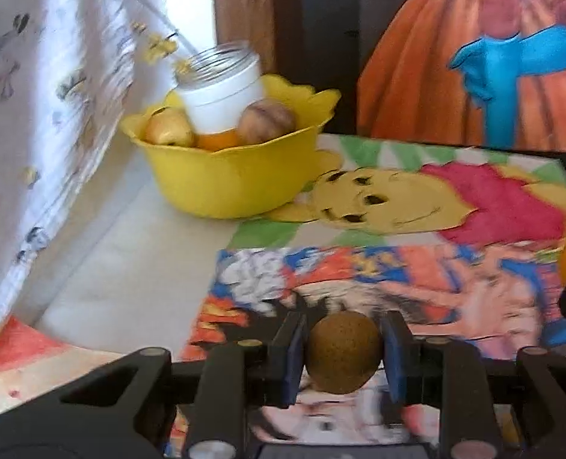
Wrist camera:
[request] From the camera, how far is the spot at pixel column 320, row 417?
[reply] ~0.26 metres
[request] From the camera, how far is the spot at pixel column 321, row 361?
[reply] ~0.14 metres
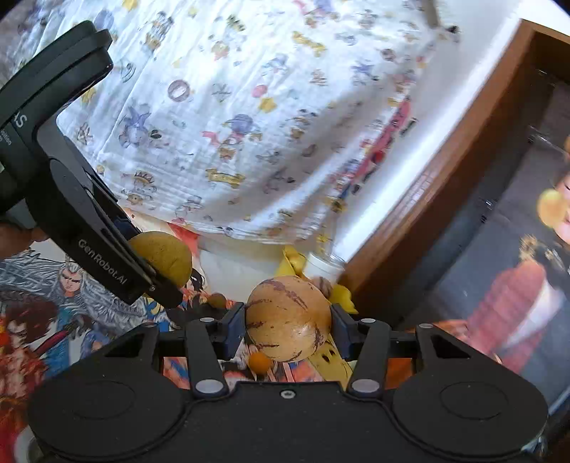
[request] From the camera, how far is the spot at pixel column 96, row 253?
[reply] ~0.11 metres
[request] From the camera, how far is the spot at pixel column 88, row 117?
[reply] ~0.28 metres
